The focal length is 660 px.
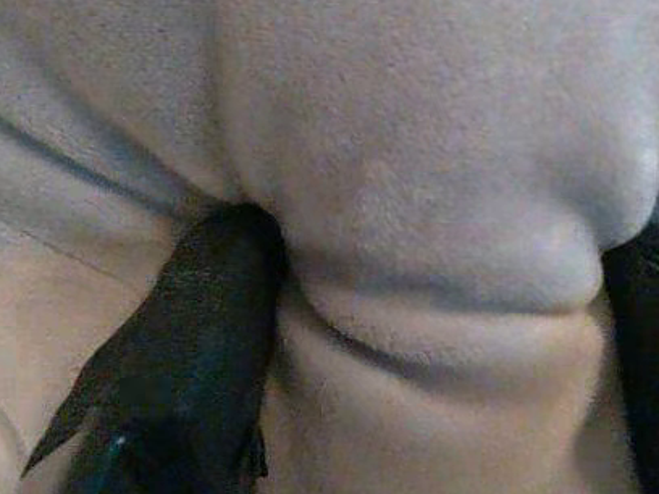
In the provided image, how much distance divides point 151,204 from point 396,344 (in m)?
0.039

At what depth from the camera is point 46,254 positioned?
0.099 metres

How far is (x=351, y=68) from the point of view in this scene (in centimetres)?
6.2

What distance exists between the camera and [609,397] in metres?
0.081

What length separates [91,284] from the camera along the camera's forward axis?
100mm

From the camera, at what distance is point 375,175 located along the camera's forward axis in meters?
0.067

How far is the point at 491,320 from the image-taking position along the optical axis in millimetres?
73

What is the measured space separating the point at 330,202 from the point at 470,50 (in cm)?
2.2

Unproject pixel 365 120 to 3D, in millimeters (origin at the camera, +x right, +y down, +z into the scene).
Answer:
(4, -12, 64)

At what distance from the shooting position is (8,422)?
10.0 centimetres

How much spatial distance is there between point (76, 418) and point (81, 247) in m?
0.039

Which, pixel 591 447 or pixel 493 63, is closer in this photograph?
pixel 493 63

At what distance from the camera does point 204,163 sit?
0.081 meters

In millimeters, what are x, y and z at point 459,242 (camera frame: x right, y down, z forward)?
(14, 0, 69)

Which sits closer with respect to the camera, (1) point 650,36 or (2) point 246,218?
(1) point 650,36

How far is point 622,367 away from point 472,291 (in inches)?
1.00

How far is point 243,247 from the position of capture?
0.080 meters

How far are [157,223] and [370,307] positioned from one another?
35 millimetres

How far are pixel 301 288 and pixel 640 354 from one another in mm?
42

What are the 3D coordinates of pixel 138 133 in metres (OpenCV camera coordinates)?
(-0.022, -0.013, 0.079)
